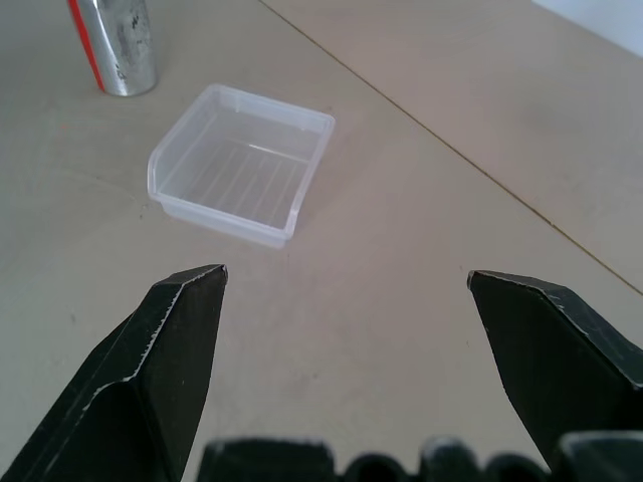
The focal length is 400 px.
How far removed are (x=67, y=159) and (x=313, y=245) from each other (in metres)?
0.199

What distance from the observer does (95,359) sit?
61 mm

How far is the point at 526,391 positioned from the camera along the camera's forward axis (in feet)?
0.262

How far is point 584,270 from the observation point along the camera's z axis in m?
0.300

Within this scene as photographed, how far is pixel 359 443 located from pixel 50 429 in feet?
0.604

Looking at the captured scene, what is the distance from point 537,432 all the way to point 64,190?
31.0cm

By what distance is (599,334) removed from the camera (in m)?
0.065

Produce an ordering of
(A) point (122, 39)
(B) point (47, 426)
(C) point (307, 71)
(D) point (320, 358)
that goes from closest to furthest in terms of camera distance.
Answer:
(B) point (47, 426), (D) point (320, 358), (A) point (122, 39), (C) point (307, 71)

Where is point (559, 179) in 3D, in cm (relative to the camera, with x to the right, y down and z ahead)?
(22.1, -5.7, 36.1)

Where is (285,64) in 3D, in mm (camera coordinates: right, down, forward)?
(-34, -187, 420)

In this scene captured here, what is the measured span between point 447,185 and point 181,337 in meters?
0.305

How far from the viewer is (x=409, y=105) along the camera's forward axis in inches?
15.79

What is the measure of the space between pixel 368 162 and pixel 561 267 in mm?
172

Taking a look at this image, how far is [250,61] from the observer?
0.413 m

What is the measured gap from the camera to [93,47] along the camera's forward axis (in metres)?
0.309

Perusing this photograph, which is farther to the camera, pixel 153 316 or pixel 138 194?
pixel 138 194

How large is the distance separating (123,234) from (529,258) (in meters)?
0.295

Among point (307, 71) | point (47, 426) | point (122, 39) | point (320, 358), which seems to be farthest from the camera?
point (307, 71)

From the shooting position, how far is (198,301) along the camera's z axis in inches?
3.27

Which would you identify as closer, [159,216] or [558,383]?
[558,383]

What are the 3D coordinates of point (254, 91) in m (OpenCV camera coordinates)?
(-0.061, -0.145, 0.384)

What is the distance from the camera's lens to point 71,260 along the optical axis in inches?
9.77

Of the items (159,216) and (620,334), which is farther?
(159,216)
